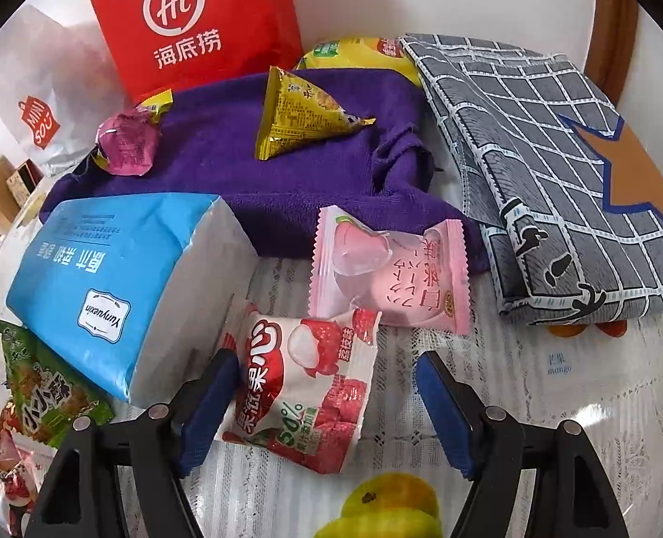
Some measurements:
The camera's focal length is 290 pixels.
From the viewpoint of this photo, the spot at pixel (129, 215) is 10cm away.
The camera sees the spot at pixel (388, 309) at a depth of 12cm.
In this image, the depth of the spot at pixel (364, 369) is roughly 9cm.
